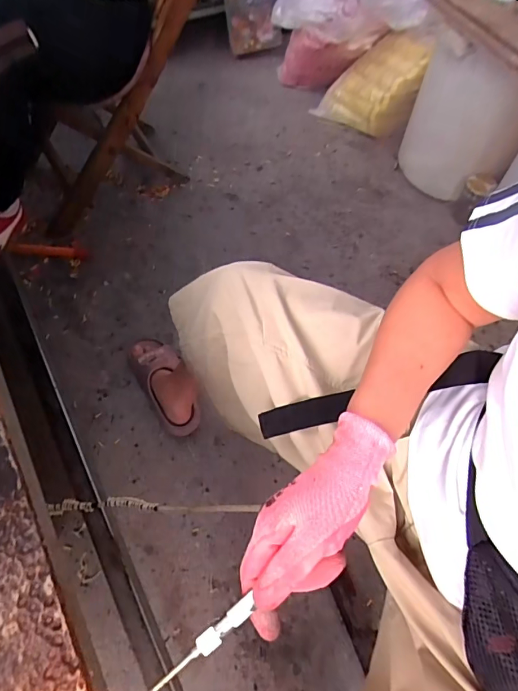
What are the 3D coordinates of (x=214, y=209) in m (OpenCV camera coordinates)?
(-0.121, -0.367, 1.195)

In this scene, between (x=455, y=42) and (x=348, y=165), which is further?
(x=348, y=165)

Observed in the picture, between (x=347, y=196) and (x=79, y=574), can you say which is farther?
(x=347, y=196)

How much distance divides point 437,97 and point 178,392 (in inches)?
35.58

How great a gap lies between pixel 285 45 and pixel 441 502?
1.484m

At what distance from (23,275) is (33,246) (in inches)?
2.98

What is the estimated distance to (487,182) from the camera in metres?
1.173

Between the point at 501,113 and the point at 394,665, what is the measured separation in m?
1.120

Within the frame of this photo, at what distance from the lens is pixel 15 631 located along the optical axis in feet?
1.043

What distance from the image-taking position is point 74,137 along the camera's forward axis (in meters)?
1.098

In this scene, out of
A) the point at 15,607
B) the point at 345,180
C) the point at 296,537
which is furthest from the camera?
the point at 345,180

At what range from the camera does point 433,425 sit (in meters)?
0.438

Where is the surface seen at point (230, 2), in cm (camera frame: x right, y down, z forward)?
(-8.1, -97.2, 125.7)

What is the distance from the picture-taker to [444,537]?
39.6cm

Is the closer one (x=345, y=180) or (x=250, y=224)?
(x=250, y=224)

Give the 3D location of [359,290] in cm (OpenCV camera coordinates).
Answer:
(26.3, -14.4, 115.8)

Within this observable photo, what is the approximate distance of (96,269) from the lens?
1114 millimetres

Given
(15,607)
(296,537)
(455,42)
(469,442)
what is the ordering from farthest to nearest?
(455,42), (469,442), (15,607), (296,537)

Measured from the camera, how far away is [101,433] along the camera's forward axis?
931 millimetres

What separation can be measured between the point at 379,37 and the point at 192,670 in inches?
61.76

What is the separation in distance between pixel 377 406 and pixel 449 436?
116mm

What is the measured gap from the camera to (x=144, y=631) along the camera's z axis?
0.658 meters

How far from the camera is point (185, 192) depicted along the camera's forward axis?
123.9 cm
